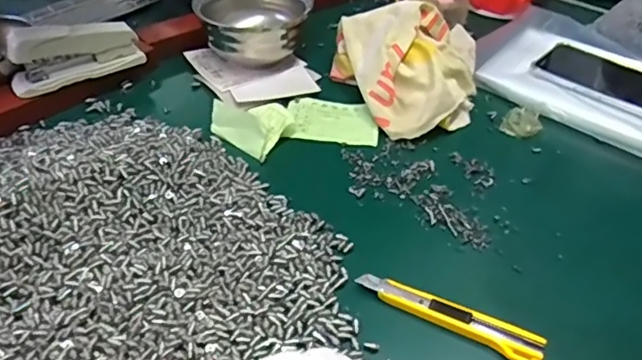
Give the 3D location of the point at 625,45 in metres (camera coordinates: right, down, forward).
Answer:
(0.339, -0.150, 0.621)

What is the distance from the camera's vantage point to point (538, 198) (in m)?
0.479

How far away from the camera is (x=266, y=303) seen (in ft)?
1.266

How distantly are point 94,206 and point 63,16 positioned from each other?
1.220ft

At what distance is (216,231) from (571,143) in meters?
0.347

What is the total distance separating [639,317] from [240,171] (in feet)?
1.083

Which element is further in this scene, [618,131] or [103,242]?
[618,131]

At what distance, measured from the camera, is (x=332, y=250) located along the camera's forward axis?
42.7cm

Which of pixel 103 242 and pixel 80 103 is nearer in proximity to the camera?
pixel 103 242

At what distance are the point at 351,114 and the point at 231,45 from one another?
0.145m

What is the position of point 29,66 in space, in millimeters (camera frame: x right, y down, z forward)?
(-274, -107, 523)

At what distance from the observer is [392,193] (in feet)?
1.567

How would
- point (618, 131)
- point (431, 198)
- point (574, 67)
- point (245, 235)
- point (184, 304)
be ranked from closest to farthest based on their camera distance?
point (184, 304) < point (245, 235) < point (431, 198) < point (618, 131) < point (574, 67)

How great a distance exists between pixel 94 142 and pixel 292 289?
8.97 inches

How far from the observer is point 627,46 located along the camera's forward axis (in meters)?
0.620

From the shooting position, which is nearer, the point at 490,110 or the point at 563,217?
the point at 563,217

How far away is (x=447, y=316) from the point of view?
378 mm

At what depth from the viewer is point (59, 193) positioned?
421 millimetres

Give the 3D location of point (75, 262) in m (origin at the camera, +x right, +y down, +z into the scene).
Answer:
(-0.174, 0.059, 0.394)

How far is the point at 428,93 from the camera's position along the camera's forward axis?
0.535m

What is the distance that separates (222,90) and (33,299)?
0.279 meters

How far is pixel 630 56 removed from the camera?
0.622m

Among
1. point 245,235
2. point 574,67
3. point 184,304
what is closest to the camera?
point 184,304
